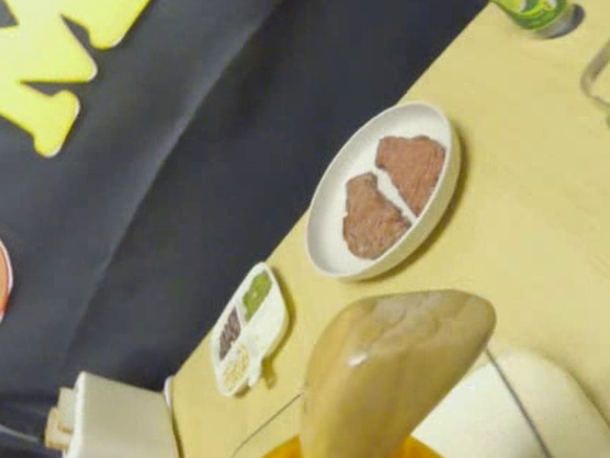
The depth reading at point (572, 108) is 12 in.
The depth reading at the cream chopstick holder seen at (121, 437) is 21 in.
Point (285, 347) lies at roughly 20 in from the camera.
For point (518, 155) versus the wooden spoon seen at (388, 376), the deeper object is point (518, 155).
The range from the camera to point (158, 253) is 30 in.
